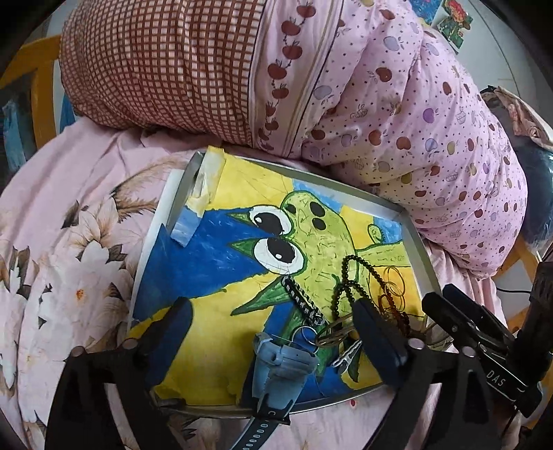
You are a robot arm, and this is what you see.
The distance between the camera and the spot at (98, 276) comes out to 13 cm.
As the crow flies, the spot at (98, 276) to the spot at (310, 410) is 19 cm.
In this image, the depth of the spot at (215, 372) is roughly 13 cm.
The direct distance between the spot at (122, 119) and the spot at (397, 126) works out to 38 cm.
From where the picture was taken, the spot at (122, 119) is about 22 cm away.
